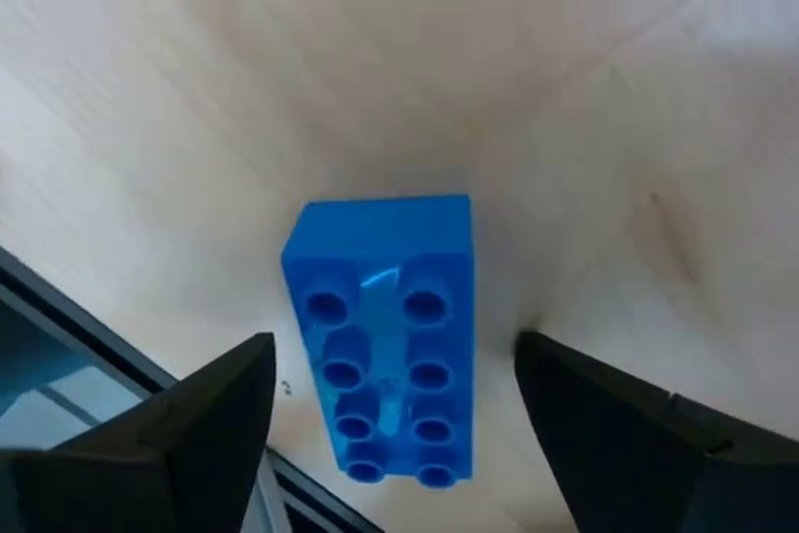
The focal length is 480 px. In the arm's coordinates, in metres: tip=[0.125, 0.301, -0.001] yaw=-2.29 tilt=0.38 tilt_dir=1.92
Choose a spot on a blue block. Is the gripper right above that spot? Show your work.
Blue block: at (386, 341)
Going straight down, the gripper lands at: (397, 350)
Gap right in the picture ≈ -0.001 m
Gap up in the picture ≈ 0.023 m
Picture right, in the arm's axes = (cos(yaw), sin(yaw)) = (cos(-2.29), sin(-2.29)) = (-0.659, -0.752)
Picture up, in the arm's axes = (-sin(yaw), cos(yaw)) = (0.752, -0.659)
Move = gap right * picture right + gap up * picture up = -0.001 * (-0.659, -0.752) + 0.023 * (0.752, -0.659) = (0.018, -0.014) m
New position = tip + move = (0.125, 0.301) + (0.018, -0.014) = (0.143, 0.287) m
Distance to move = sqrt(0.018^2 + (-0.014)^2) = 0.023 m
Lined up (within 0.02 m)? 0.023 >= 0.02, so no
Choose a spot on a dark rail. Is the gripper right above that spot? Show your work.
Dark rail: at (85, 333)
Going straight down, the gripper lands at: (397, 350)
Gap right in the picture ≈ -0.070 m
Gap up in the picture ≈ 0.004 m
Picture right, in the arm's axes = (cos(yaw), sin(yaw)) = (cos(-2.29), sin(-2.29)) = (-0.659, -0.752)
Picture up, in the arm's axes = (-sin(yaw), cos(yaw)) = (0.752, -0.659)
Move = gap right * picture right + gap up * picture up = -0.070 * (-0.659, -0.752) + 0.004 * (0.752, -0.659) = (0.049, 0.050) m
New position = tip + move = (0.125, 0.301) + (0.049, 0.050) = (0.174, 0.351) m
Distance to move = sqrt(0.049^2 + 0.050^2) = 0.070 m
Lined up (within 0.02 m)? 0.070 >= 0.02, so no
